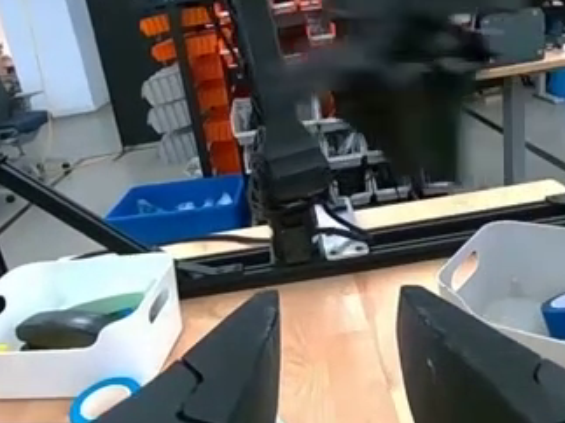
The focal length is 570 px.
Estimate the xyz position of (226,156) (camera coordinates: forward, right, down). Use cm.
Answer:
(268.9, -26.6, -26.1)

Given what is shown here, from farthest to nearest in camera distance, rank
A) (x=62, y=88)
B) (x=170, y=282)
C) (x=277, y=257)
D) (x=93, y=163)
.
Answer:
(x=62, y=88)
(x=93, y=163)
(x=277, y=257)
(x=170, y=282)

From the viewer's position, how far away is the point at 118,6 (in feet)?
14.569

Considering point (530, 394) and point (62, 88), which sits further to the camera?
point (62, 88)

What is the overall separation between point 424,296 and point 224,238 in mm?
699

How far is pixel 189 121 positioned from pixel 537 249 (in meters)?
2.302

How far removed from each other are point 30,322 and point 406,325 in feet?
1.844

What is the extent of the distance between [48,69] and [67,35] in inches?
13.40

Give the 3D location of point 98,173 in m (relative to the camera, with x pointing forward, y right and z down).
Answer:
(4.073, -1.327, -0.271)

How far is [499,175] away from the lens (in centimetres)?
288.8

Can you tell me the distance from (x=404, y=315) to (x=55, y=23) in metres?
5.317

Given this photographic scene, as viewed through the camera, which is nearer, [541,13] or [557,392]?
[557,392]

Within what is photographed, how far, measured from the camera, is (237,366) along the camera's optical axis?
7.2 cm

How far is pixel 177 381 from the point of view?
6.8 cm

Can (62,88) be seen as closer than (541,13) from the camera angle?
No

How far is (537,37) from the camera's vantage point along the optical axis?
2.139 meters

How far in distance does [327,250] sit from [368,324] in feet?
0.442

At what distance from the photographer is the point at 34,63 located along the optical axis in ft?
15.984

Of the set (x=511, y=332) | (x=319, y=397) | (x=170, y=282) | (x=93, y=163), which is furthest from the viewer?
(x=93, y=163)

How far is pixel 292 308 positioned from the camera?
0.612m

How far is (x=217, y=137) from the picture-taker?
8.704 feet

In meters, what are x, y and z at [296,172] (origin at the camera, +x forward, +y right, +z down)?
(0.622, 0.015, -0.043)

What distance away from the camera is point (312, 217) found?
2.189 ft
